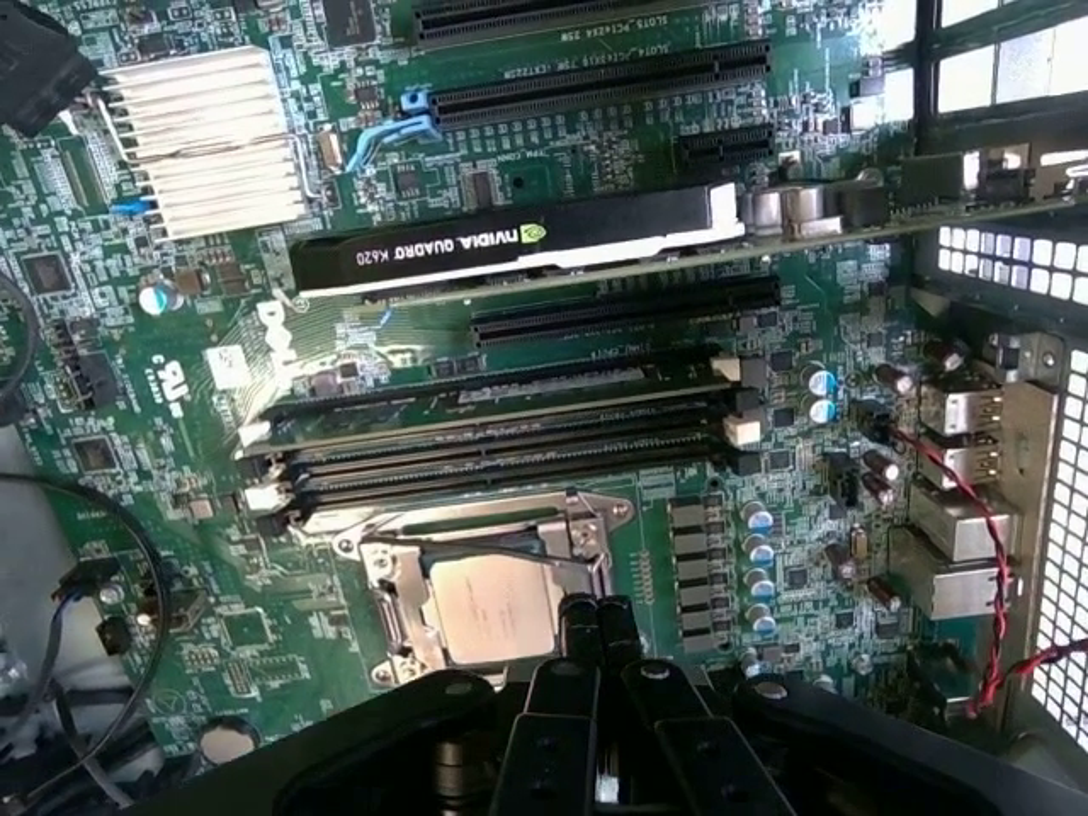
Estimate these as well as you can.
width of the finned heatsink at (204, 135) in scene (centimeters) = 5
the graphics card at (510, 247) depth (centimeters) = 13
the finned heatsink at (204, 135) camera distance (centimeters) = 18
